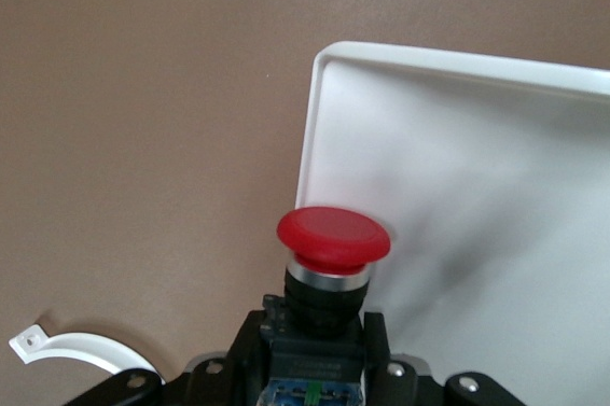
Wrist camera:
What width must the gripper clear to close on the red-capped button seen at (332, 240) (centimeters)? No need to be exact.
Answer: 4 centimeters
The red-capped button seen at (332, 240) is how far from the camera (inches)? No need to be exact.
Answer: 5 inches
